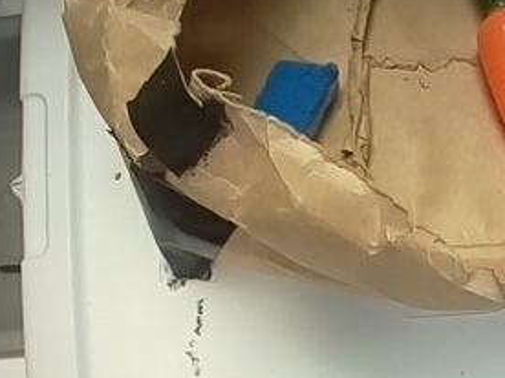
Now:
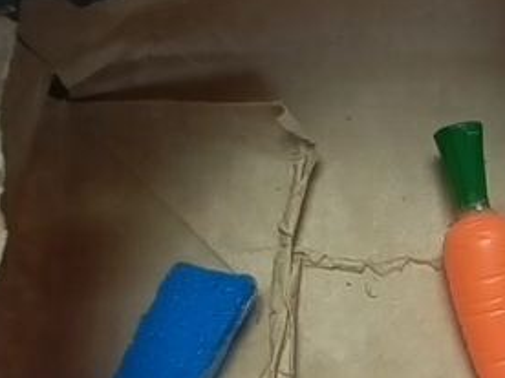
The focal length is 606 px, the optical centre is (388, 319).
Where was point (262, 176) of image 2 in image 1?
[336, 1]
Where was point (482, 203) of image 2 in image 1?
[504, 1]
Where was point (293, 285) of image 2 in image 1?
[365, 79]
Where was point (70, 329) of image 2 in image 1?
hidden
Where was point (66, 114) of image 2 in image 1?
out of view
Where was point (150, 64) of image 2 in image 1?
out of view
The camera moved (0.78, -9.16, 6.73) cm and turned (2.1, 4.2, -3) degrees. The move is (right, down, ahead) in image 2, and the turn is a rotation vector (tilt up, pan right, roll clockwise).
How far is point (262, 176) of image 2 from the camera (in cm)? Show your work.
Same point in image 1: (336, 1)
Lens distortion: too large to triangulate
Estimated depth: about 22.2 cm
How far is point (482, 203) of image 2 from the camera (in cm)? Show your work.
Same point in image 1: (504, 1)
Lens distortion: too large to triangulate
Estimated depth: about 20.9 cm
